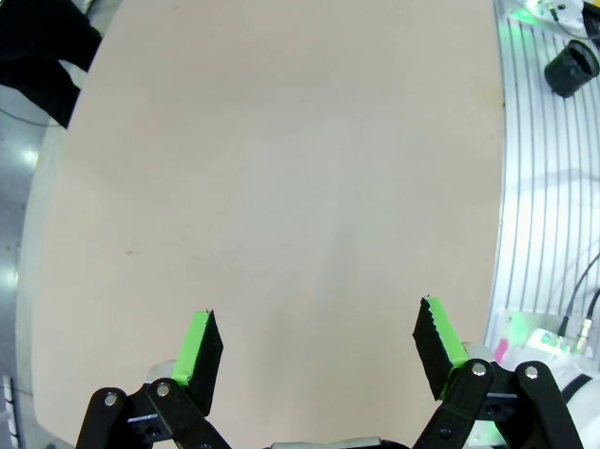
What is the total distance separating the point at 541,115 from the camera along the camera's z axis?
0.52m

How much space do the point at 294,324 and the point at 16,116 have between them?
2107 mm

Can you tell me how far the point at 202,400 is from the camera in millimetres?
101

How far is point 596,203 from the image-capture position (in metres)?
0.48

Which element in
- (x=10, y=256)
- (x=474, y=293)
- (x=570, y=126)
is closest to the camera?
(x=474, y=293)

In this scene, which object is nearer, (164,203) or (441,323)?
(441,323)

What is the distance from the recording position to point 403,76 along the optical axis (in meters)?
0.39

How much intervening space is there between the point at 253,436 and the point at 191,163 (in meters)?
0.34

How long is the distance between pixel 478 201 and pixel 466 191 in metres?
0.02

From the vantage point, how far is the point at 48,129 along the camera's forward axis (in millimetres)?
1418

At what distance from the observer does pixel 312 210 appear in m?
0.38

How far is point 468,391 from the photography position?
78 millimetres

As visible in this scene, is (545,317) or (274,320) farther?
(545,317)

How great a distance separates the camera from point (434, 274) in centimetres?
36.2

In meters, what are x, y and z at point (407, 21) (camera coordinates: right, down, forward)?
(0.148, -0.280, 0.403)

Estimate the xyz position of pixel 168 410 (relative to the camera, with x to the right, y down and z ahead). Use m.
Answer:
(-0.036, 0.051, 0.080)

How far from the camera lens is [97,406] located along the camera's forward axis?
80 mm

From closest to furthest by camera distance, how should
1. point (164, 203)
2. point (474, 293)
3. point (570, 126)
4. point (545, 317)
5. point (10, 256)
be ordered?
point (474, 293) < point (164, 203) < point (545, 317) < point (570, 126) < point (10, 256)

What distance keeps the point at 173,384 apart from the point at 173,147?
0.37 metres

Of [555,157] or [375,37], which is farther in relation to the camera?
[555,157]

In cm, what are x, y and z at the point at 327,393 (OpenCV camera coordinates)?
(3.1, 18.9, 35.4)

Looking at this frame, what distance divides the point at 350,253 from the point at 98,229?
322 mm

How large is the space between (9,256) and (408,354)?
197.2 centimetres
